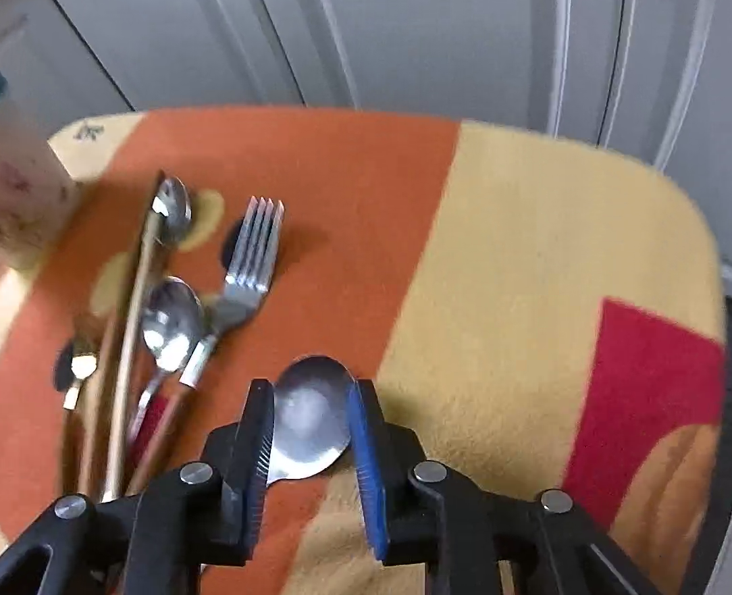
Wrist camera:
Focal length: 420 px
So which is further, the spot at pixel (485, 300) or the spot at pixel (32, 315)?
Answer:
The spot at pixel (32, 315)
I need the actual distance from the spot at pixel (495, 329) to the spot at pixel (575, 529), not the on-screen one. A rough figure will do.
Answer:
11 centimetres
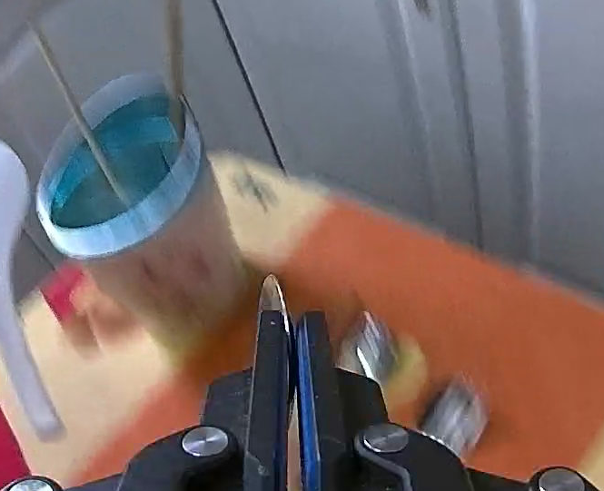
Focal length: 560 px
So which is further, the spot at pixel (17, 102) or the spot at pixel (410, 351)?
Answer:
The spot at pixel (17, 102)
I need the actual distance from the spot at pixel (317, 471) to the spot at pixel (410, 351), not the on-screen one. A rough figure will do.
Answer:
27 centimetres
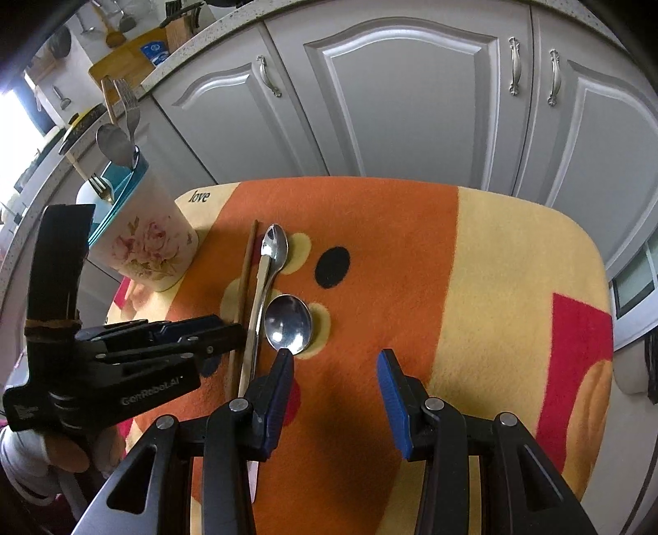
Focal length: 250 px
So which is further, the spot at pixel (451, 102) or the spot at pixel (269, 300)?
Answer:
The spot at pixel (451, 102)
I need the actual distance from the spot at pixel (416, 206) to the spot at pixel (291, 460), not the on-screen one. A rough figure will do.
Answer:
22 centimetres
